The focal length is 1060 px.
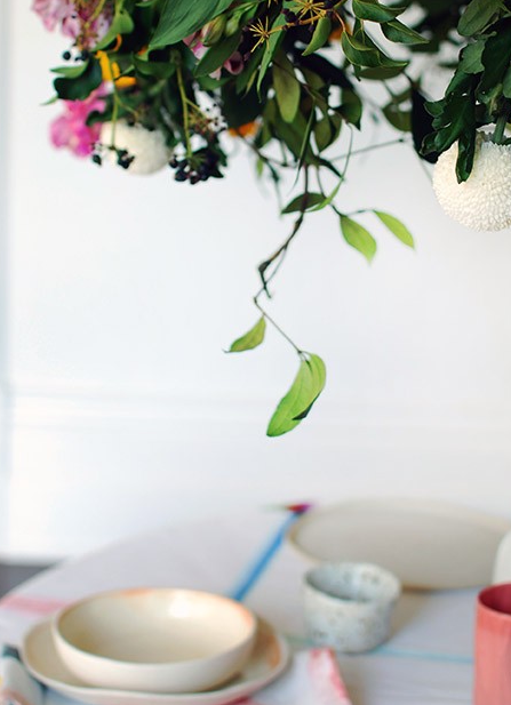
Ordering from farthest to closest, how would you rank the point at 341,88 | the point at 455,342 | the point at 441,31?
1. the point at 455,342
2. the point at 441,31
3. the point at 341,88

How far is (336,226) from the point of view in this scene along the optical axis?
2.24 metres

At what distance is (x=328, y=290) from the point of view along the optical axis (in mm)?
2255

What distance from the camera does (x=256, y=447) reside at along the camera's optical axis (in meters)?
2.35

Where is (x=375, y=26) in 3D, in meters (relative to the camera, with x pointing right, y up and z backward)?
(0.22, 0.60, -1.93)

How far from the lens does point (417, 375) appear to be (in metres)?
2.25

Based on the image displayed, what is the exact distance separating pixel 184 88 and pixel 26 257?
1.46 metres

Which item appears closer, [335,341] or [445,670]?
[445,670]

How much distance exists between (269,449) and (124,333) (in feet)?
1.35

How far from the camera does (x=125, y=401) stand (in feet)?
7.83

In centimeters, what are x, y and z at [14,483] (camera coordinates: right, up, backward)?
(-56, -30, -249)

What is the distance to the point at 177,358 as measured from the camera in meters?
2.35

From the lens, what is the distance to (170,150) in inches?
42.7

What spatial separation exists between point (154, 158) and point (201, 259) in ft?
4.01

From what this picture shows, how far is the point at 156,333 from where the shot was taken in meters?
2.35

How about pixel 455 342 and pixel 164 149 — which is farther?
pixel 455 342

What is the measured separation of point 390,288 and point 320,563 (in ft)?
3.36

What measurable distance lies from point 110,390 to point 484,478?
841 mm

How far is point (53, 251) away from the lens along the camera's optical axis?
2373 mm

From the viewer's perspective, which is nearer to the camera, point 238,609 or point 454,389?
point 238,609

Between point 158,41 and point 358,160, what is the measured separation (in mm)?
1414

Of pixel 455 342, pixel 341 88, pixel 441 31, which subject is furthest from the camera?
pixel 455 342

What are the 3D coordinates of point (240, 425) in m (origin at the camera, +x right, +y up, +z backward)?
(-0.03, -0.16, -2.35)
